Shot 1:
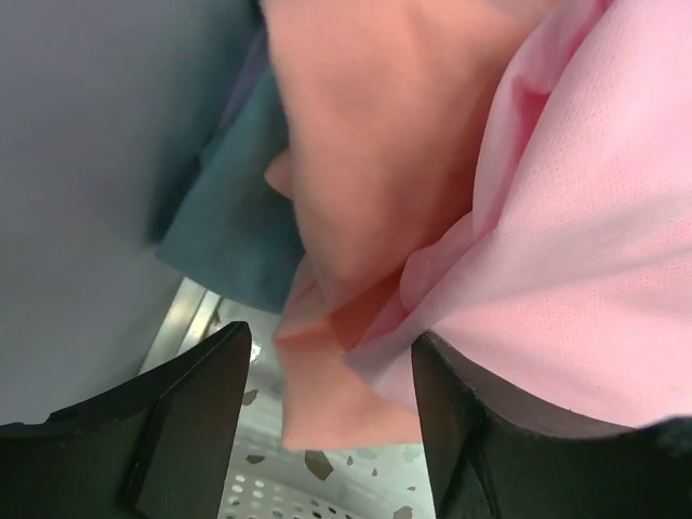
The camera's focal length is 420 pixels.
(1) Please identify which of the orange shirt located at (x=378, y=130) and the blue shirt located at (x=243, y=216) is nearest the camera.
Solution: orange shirt
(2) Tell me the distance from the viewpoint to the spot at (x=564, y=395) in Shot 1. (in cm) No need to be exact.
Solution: 15
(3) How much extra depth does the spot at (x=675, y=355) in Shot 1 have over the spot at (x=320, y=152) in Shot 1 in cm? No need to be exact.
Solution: 3
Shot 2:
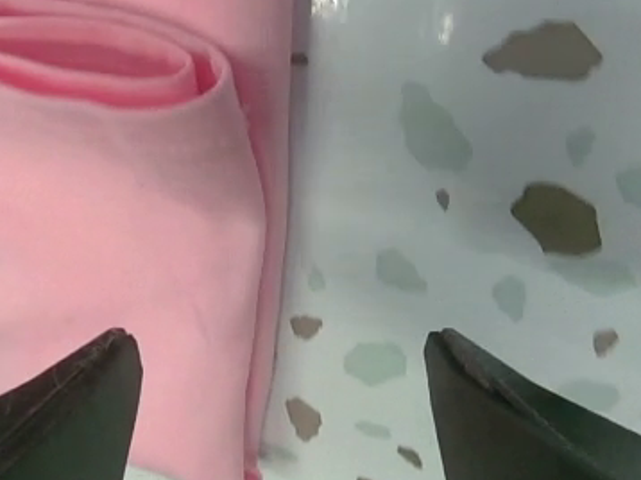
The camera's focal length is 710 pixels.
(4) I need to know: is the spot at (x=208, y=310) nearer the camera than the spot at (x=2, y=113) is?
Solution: No
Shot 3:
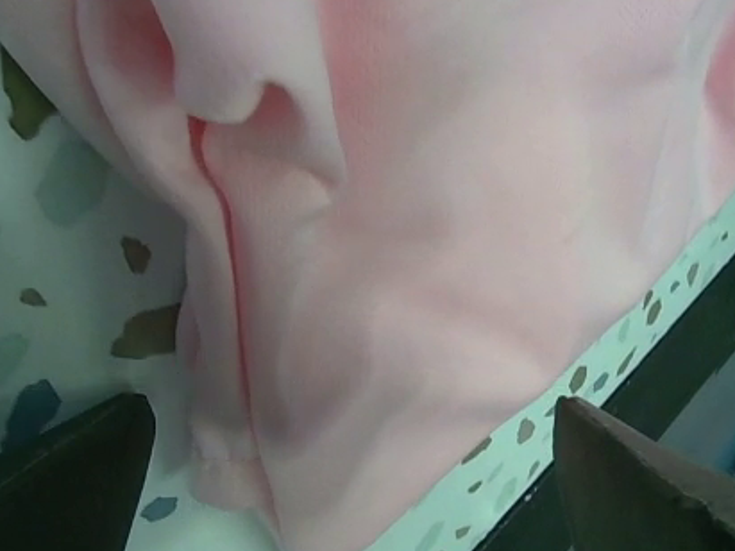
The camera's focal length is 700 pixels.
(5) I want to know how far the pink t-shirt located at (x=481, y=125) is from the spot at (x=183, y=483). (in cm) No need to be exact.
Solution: 11
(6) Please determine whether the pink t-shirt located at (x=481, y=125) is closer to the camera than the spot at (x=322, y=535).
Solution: Yes
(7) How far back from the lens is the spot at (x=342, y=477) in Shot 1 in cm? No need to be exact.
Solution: 25
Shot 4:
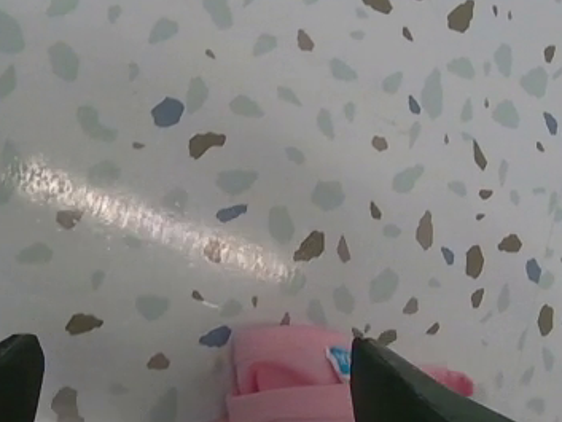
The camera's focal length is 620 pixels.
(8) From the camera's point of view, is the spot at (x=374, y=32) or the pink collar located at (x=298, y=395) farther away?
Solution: spot at (x=374, y=32)
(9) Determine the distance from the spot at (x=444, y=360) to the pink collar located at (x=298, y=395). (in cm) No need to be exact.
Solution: 13
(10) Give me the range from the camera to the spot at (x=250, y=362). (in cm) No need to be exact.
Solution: 28
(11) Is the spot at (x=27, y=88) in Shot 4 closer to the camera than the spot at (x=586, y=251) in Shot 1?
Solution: No
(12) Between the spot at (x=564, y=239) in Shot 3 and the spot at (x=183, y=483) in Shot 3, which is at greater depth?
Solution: spot at (x=564, y=239) in Shot 3
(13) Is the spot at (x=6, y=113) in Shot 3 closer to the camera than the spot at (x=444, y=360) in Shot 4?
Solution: Yes
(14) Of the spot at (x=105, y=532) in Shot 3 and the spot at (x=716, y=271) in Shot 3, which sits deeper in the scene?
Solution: spot at (x=716, y=271) in Shot 3
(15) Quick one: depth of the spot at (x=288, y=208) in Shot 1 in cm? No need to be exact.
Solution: 18
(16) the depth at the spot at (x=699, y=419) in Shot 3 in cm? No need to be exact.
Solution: 55
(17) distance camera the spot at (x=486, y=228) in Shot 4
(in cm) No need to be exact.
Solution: 37
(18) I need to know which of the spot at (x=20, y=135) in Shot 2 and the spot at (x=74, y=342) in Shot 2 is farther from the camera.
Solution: spot at (x=74, y=342) in Shot 2
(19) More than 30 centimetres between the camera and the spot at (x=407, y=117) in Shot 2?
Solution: No
